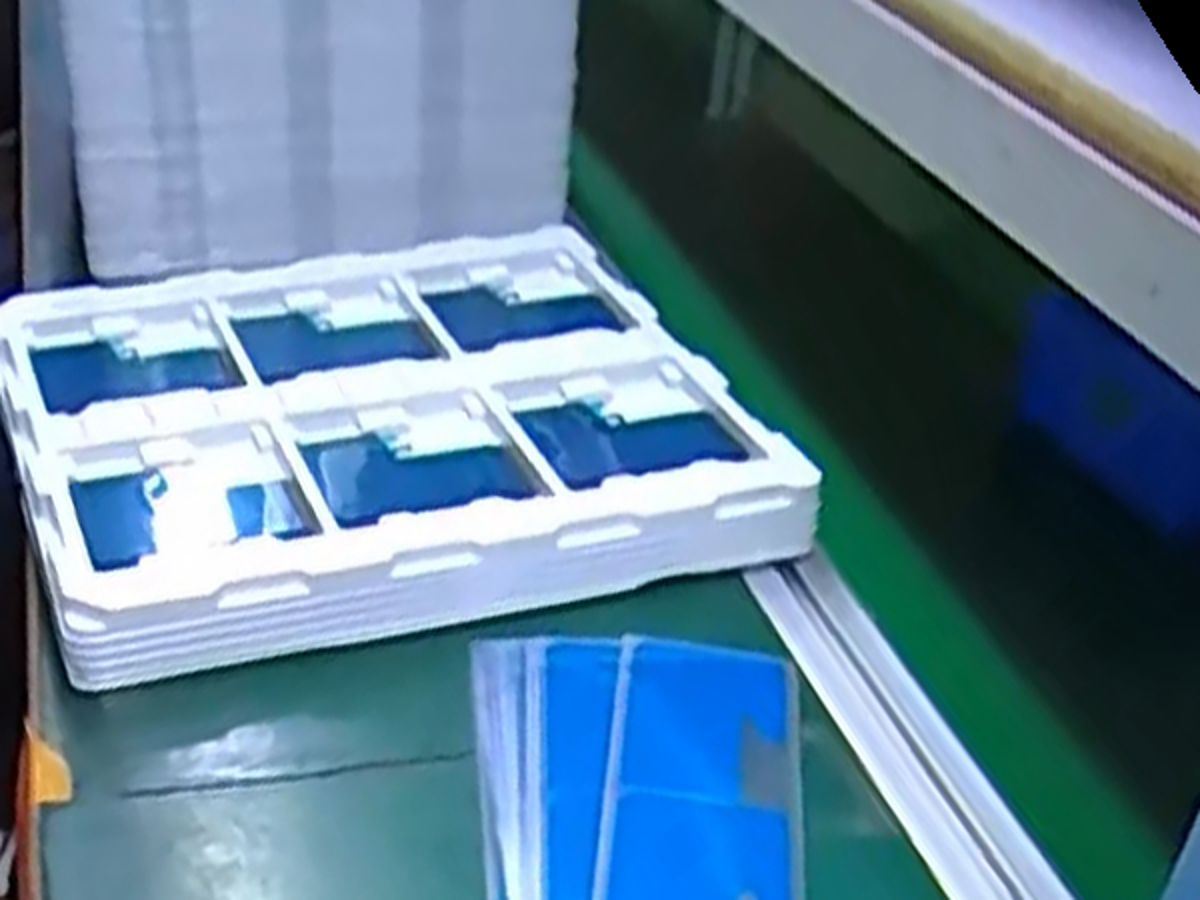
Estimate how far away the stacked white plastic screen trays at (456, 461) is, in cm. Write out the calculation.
Edge pixels: (49, 615), (821, 471)
Physical size ~ 37.2 cm
Size in the image = sqrt((821 - 49)**2 + (615 - 471)**2) = 785 px
Focal length ~ 1560 px
Depth = focal length * physical size / size in the image = 1560 * 37.2 / 785 = 73.9 cm
